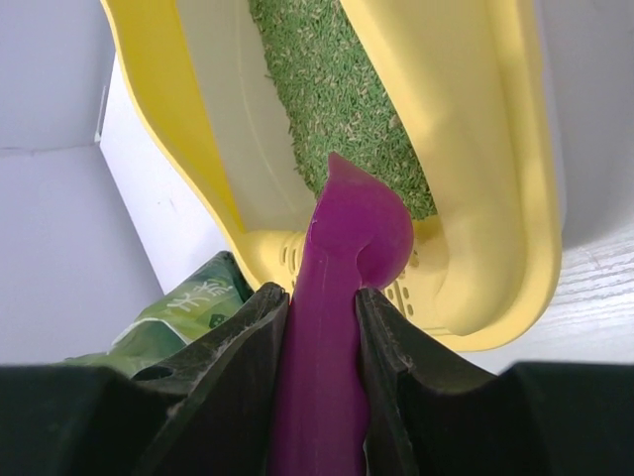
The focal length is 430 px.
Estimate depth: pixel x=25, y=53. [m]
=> Looks like 0.698 m.
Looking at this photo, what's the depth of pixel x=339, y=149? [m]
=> 0.349 m, roughly.
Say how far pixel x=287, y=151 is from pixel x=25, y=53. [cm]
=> About 57.4 cm.
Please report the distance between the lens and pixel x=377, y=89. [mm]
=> Estimated at 310 mm.
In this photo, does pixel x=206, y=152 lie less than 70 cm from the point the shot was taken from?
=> Yes.
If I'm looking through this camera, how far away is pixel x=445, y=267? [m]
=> About 0.212 m from the camera.
